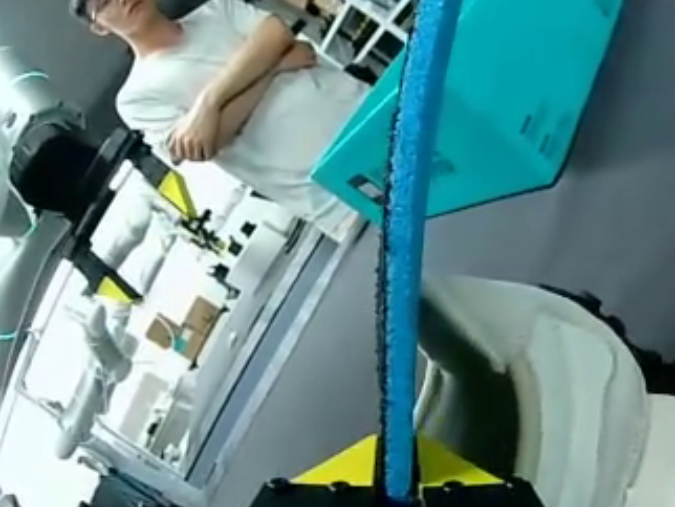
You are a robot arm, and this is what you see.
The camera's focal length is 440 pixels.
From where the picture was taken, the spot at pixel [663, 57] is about 26cm away.
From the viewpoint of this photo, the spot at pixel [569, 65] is 33cm away.
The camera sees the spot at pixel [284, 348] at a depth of 81cm.
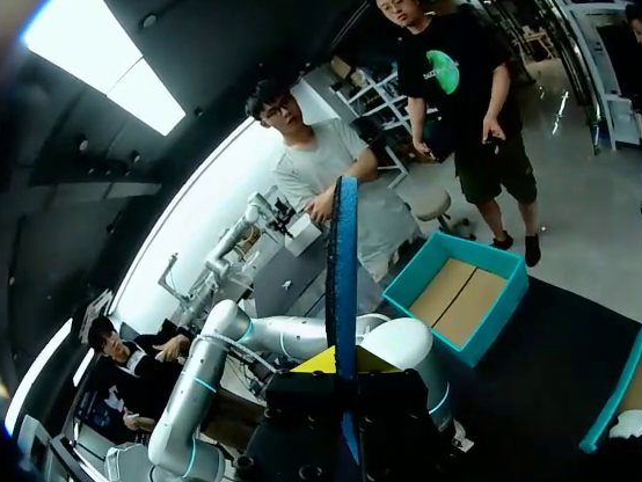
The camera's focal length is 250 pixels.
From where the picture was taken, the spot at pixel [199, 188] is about 419cm away.
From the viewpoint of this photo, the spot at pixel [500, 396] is 38cm away.
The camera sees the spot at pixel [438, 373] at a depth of 24cm.
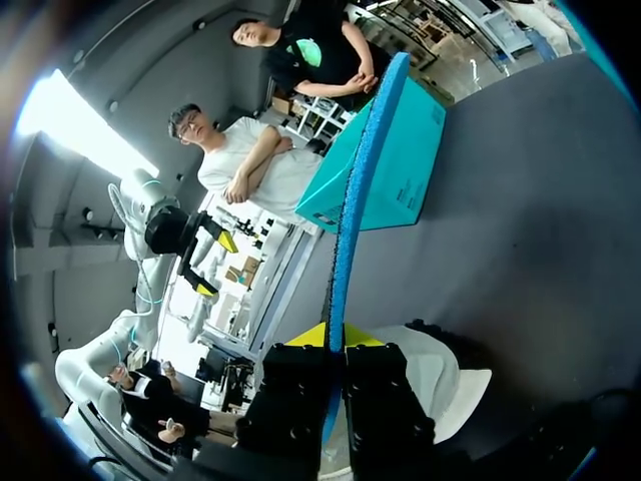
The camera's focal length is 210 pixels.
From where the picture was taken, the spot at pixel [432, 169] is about 33cm away.
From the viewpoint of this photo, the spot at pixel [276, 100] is 373cm away.
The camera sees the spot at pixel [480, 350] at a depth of 14cm.
